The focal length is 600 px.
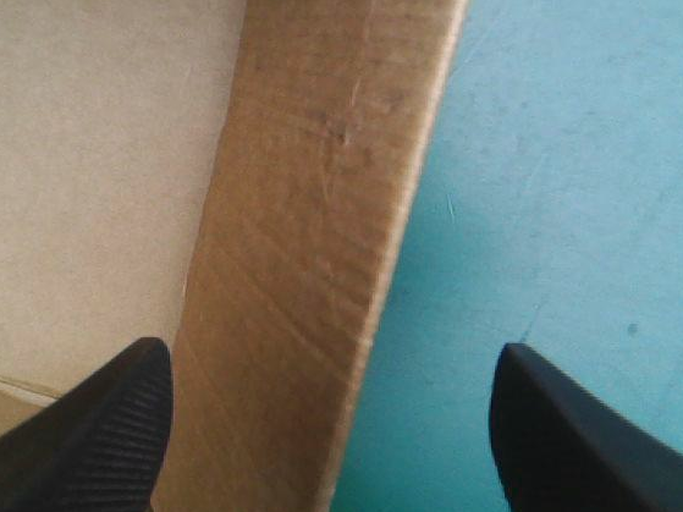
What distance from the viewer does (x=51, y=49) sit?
208 mm

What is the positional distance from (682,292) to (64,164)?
220mm

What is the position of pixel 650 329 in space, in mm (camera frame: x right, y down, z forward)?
(106, 25, 214)

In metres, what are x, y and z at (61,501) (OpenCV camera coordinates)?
(-0.035, 0.030, 0.076)

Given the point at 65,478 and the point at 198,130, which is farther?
the point at 198,130

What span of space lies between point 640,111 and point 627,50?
0.02m

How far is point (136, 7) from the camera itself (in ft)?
0.67

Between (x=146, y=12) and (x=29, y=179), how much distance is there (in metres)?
0.07

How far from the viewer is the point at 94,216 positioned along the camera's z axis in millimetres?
218

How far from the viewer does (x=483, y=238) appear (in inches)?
8.34

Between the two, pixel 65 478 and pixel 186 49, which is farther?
pixel 186 49

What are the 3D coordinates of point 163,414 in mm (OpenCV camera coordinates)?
(-34, 30, 117)

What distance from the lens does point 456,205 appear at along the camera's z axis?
21.0 cm

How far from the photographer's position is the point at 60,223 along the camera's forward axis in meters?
0.22

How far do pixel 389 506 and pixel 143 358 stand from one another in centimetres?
15.5

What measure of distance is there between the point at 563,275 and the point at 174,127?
0.15m

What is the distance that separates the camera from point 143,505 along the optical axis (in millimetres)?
110

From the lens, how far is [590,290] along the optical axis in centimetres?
21.3

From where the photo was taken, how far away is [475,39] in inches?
7.91

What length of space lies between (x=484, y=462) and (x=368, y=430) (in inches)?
1.70
